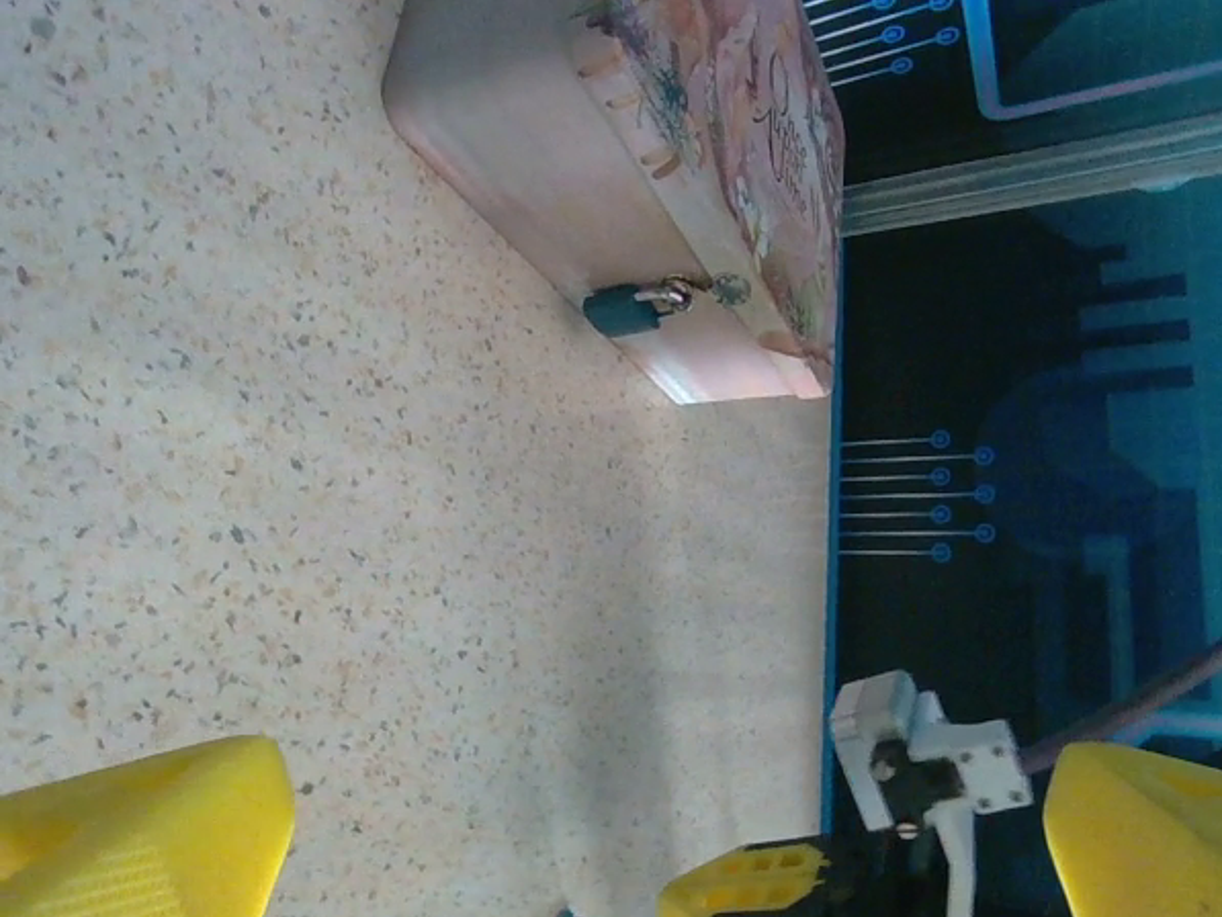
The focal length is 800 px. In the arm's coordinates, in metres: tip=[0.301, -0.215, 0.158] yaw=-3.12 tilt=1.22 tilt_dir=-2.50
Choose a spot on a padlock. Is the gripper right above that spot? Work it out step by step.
Padlock: pixel (631, 310)
Going straight down, the gripper lands: left of the picture
Gap right in the picture ≈ 0.197 m
Gap up in the picture ≈ 0.133 m
Picture right, in the arm's axes = (cos(yaw), sin(yaw)) = (cos(-3.12), sin(-3.12)) = (-1.000, -0.022)
Picture up, in the arm's axes = (-sin(yaw), cos(yaw)) = (0.022, -1.000)
Move = gap right × picture right + gap up × picture up = 0.197 × (-1.000, -0.022) + 0.133 × (0.022, -1.000) = (-0.194, -0.137) m
Goal = tip + move = (0.301, -0.215) + (-0.194, -0.137) = (0.107, -0.352) m
Distance to move = √((-0.194)² + (-0.137)²) = 0.237 m
Lined up (within 0.02 m)? 0.237 ≥ 0.02, so no
